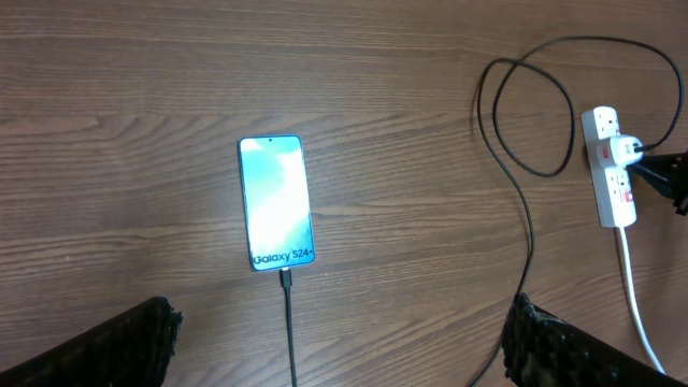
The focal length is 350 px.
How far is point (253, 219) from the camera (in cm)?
40.3
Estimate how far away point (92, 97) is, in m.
0.369
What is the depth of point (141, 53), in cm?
38.9
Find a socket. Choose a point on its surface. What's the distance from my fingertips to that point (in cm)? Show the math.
Where the fingertips would meet: at (341, 317), depth ≈ 9.5 cm
Socket: at (615, 202), depth ≈ 58.1 cm
Ahead = object depth − fingertip depth = 58.1 − 9.5 = 48.6 cm
Right of the fingertips ≈ 45.5 cm
Down from the fingertips ≈ -2.0 cm
Distance = √(ahead² + right² + down²) = √(48.6² + 45.5² + (-2.0)²) = 66.6 cm
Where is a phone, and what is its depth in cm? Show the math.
Location: (271, 154)
Edge pixels: (269, 136), (283, 266)
Apparent size = √((283 − 269)² + (266 − 136)²) = 131 px
Physical size ≈ 15.5 cm
Depth = focal length × physical size / apparent size = 350 × 15.5 / 131 = 41.4 cm
